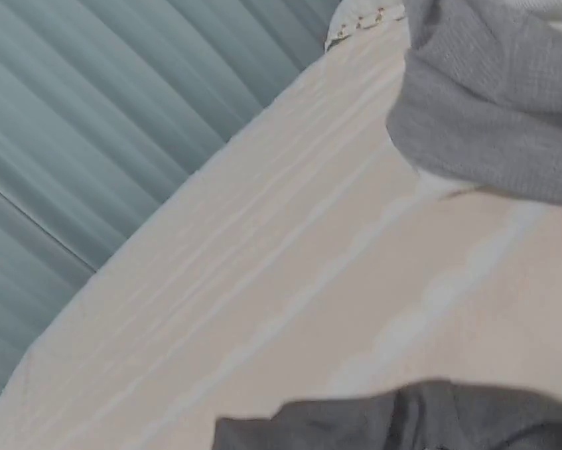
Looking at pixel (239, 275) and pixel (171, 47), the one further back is pixel (171, 47).
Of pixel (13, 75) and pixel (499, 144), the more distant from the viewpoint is pixel (13, 75).
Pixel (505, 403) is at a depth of 3.6in.
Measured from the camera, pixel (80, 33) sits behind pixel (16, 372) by 6.7in.
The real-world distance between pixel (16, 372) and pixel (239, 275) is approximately 47.2in.
